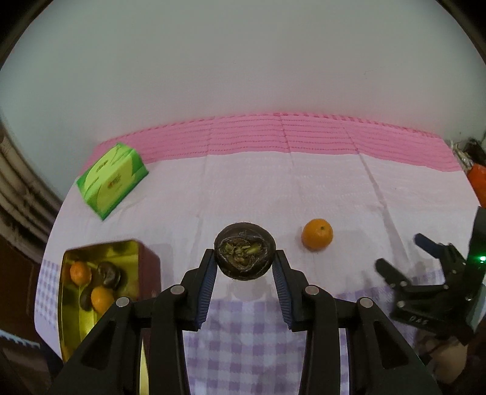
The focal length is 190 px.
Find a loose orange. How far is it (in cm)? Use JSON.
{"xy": [316, 234], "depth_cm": 20.9}
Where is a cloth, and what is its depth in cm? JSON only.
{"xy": [304, 134], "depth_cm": 35.9}
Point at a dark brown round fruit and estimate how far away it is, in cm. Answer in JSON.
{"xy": [244, 254], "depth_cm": 11.1}
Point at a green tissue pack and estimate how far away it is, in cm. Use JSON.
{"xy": [111, 180], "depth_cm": 26.4}
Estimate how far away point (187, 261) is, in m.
0.231
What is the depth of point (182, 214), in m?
0.272
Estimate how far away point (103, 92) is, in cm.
32.1
